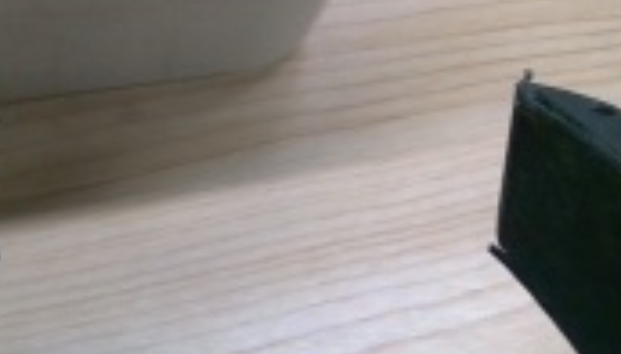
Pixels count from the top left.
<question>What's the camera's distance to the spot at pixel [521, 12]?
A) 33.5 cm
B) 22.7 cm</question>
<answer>B) 22.7 cm</answer>
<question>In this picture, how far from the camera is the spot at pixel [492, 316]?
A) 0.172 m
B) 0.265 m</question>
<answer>A) 0.172 m</answer>
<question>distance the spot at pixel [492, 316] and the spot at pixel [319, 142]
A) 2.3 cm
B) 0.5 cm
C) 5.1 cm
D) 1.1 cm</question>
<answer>C) 5.1 cm</answer>
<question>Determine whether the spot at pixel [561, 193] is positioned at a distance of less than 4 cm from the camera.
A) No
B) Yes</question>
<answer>A) No</answer>
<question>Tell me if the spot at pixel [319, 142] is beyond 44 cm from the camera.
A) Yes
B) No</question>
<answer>B) No</answer>
